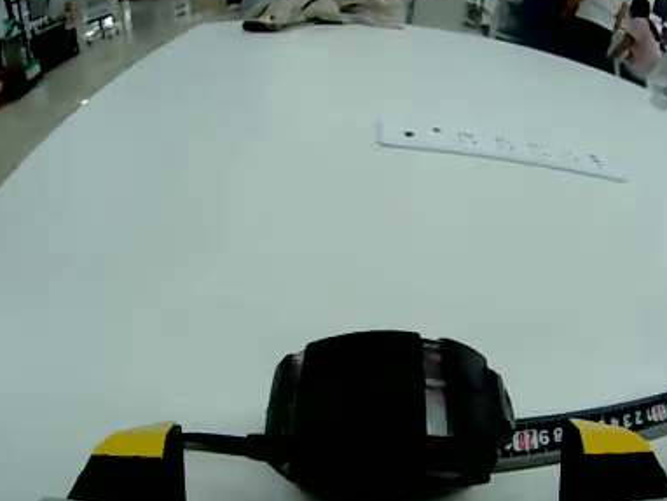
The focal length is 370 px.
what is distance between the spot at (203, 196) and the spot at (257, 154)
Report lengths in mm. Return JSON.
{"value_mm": 69}

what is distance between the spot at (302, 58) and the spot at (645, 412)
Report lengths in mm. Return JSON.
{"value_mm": 599}

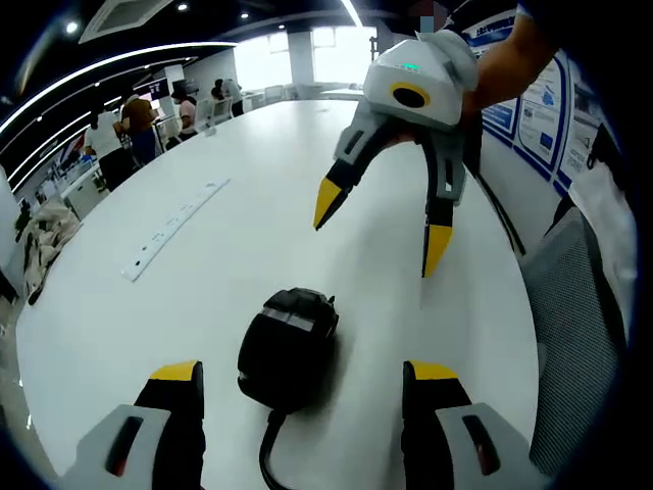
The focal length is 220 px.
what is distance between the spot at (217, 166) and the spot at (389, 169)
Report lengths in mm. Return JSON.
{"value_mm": 425}

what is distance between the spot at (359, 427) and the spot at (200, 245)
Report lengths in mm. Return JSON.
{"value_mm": 298}

